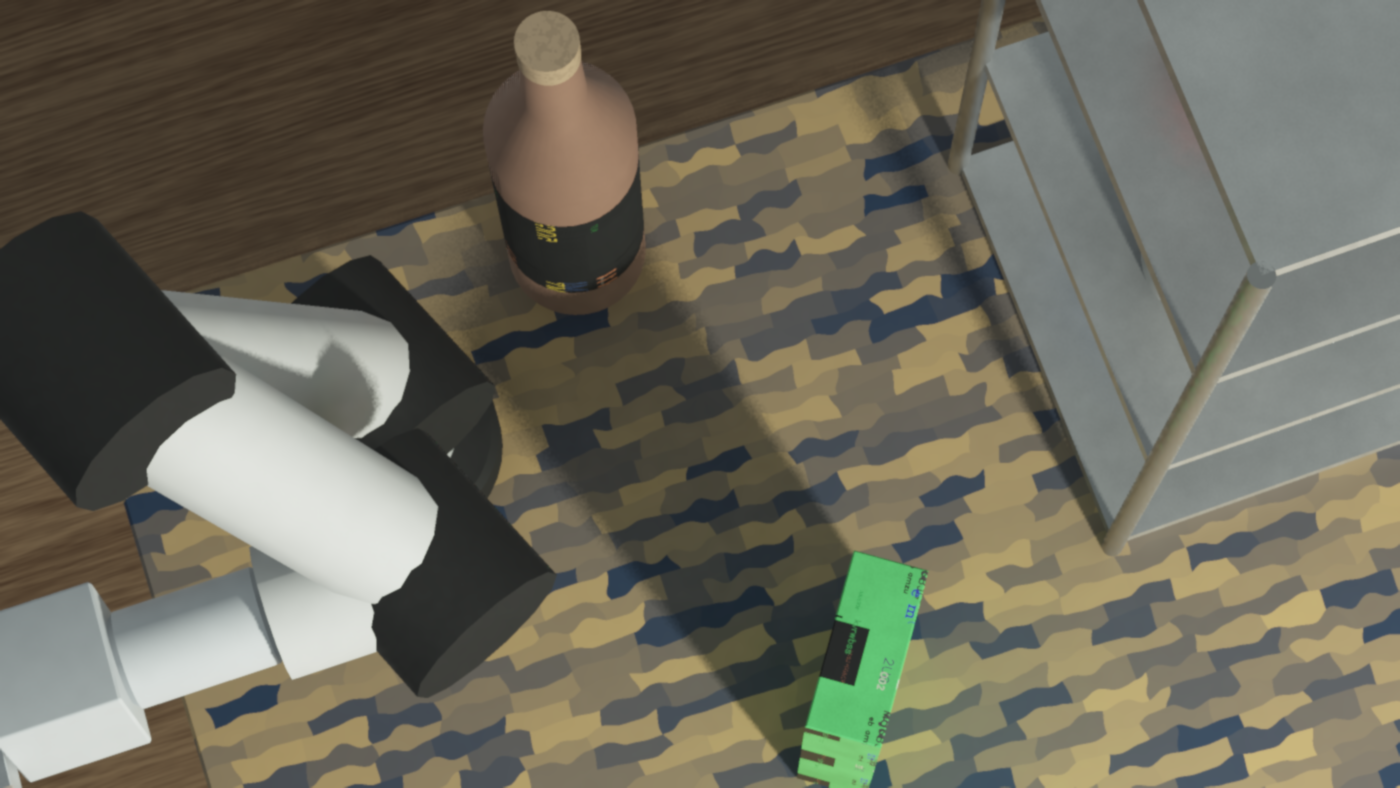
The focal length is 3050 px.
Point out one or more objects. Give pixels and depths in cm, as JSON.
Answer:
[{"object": "bottle", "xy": [565, 172], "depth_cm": 148.1}]

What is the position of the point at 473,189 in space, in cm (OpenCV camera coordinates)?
(-18.2, -16.4, 245.0)

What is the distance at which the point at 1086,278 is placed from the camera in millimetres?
1508

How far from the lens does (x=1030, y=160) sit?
152.5 cm

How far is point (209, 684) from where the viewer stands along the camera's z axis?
1344 millimetres

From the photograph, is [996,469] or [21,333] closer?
[21,333]

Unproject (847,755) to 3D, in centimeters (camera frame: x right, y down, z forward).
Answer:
(7.2, 17.7, 149.2)

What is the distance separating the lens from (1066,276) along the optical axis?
5.481 ft

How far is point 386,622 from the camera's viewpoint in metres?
1.326

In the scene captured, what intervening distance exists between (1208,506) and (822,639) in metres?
0.219

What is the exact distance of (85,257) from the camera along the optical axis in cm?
120.2

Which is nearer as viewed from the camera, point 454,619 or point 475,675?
point 454,619

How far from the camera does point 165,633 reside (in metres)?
1.330

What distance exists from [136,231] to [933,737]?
3.469 ft

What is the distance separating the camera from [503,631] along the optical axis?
4.489 ft

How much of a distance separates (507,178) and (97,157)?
3.421 feet

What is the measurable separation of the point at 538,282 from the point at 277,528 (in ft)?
1.277

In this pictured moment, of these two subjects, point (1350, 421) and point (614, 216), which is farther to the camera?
point (1350, 421)
